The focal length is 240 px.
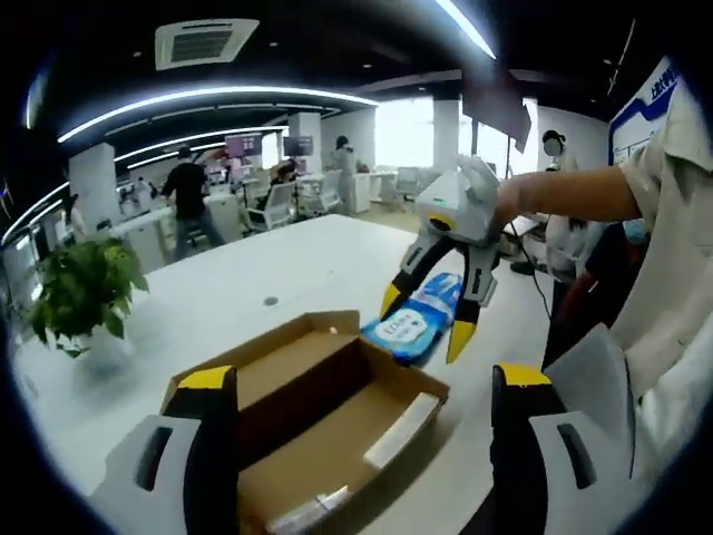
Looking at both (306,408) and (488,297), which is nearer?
(488,297)

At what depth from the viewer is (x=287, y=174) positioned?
241.4cm

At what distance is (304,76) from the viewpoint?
11.161 feet

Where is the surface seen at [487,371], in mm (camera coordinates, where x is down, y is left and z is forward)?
(190, -220, 353)

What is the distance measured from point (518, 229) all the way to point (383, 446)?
91.3 cm

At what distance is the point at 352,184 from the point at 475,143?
116.37 inches

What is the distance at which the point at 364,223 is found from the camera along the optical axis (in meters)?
1.18

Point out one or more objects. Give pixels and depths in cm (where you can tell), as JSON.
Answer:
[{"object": "shoe box", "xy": [306, 418], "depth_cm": 28.3}, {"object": "potted green plant", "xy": [80, 292]}, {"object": "ceiling vent", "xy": [205, 41]}, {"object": "desk", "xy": [279, 268], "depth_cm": 73.2}]

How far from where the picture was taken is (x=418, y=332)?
0.41 meters

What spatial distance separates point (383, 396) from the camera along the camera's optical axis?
32.6cm

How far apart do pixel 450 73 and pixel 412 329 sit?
176.78 inches

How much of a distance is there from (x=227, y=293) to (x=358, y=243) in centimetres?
52.2

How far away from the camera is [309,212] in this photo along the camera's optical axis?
3463mm

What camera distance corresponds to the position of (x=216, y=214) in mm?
2506

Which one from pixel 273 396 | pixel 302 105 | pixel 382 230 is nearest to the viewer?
pixel 273 396

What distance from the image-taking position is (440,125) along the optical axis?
4261 mm

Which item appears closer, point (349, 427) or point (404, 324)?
point (349, 427)

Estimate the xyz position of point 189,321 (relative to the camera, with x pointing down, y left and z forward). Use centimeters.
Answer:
(14.0, 44.3, 46.4)
